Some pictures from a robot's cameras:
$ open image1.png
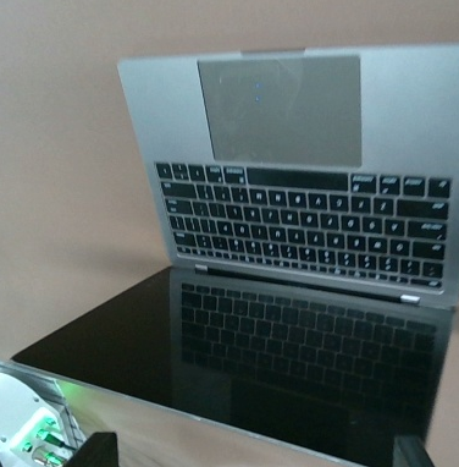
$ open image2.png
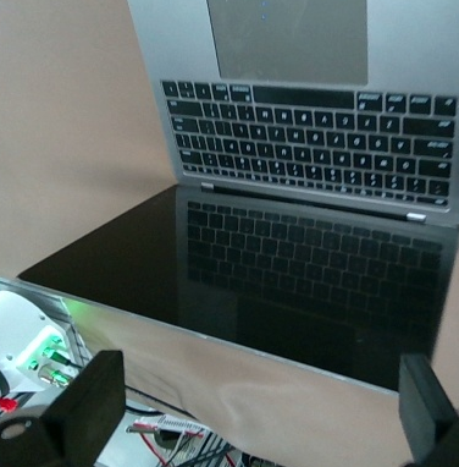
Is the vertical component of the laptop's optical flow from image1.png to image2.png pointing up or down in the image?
up

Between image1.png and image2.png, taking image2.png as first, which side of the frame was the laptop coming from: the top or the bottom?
the top

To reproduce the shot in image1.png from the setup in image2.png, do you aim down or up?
up

